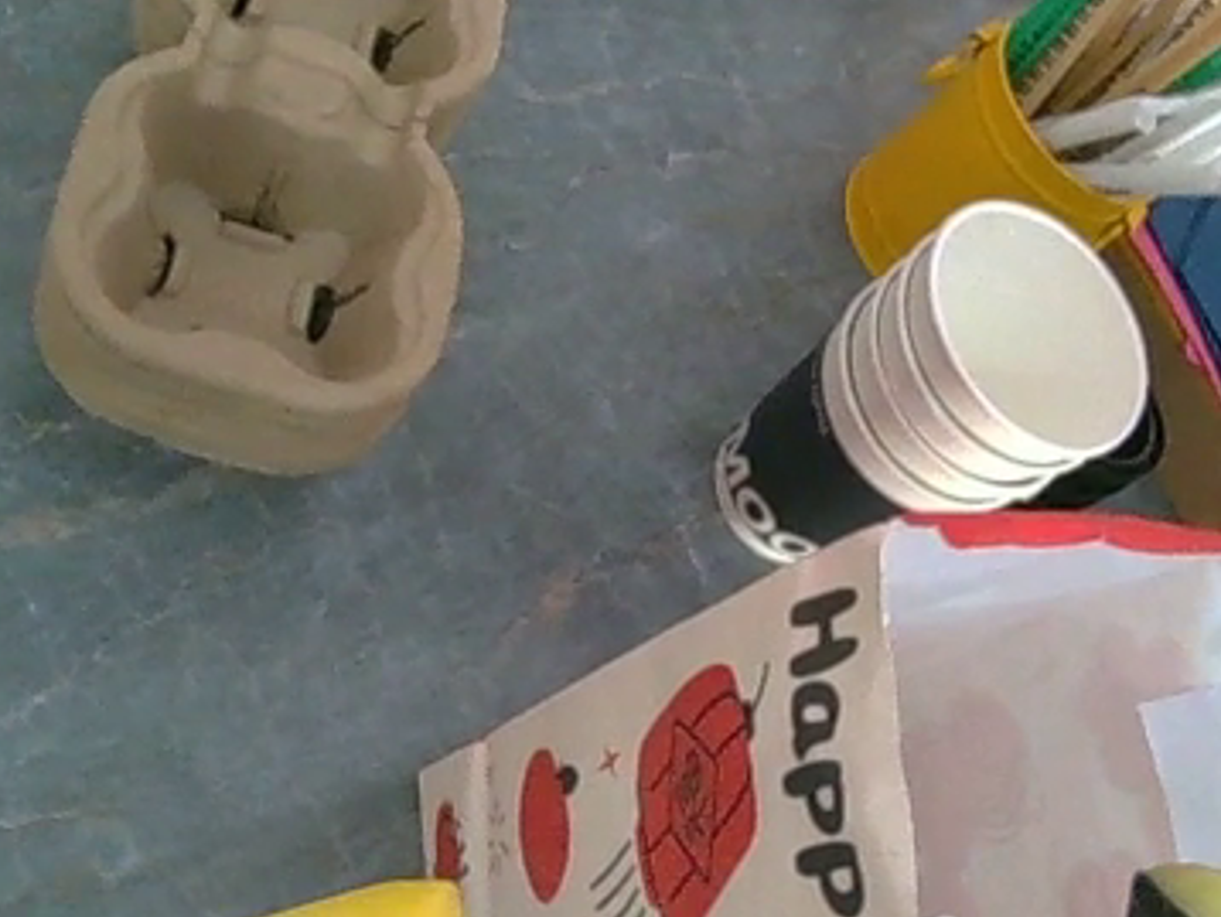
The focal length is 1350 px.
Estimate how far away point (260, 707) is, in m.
0.41
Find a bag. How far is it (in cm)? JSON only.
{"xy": [1089, 663], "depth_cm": 31.7}
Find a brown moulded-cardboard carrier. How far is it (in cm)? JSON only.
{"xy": [250, 260], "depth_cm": 41.1}
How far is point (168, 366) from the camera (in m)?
0.34
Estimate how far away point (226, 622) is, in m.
0.41
